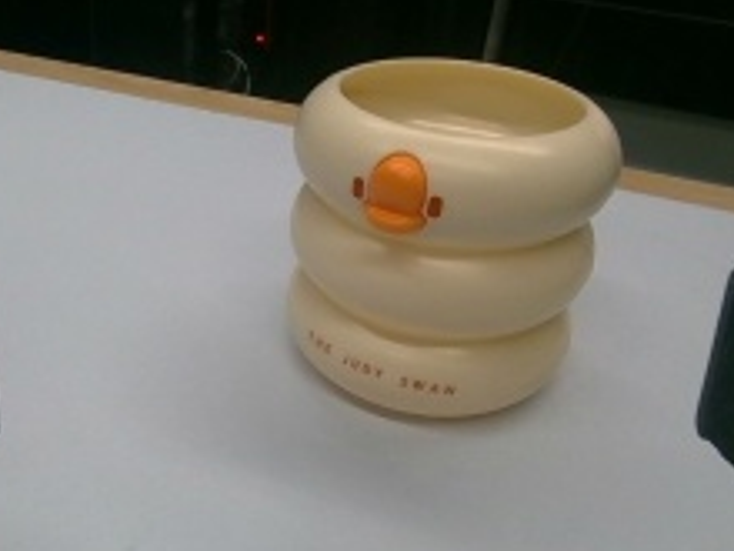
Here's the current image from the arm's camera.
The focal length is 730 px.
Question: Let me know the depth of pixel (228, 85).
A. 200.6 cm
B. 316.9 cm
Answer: A

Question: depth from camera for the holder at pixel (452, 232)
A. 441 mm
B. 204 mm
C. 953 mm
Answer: B

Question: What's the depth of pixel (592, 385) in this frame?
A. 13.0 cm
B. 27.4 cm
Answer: B

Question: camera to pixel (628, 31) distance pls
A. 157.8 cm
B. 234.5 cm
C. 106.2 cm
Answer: A

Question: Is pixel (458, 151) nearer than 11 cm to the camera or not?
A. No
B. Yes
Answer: A

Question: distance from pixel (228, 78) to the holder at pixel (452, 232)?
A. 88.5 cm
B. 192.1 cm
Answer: B

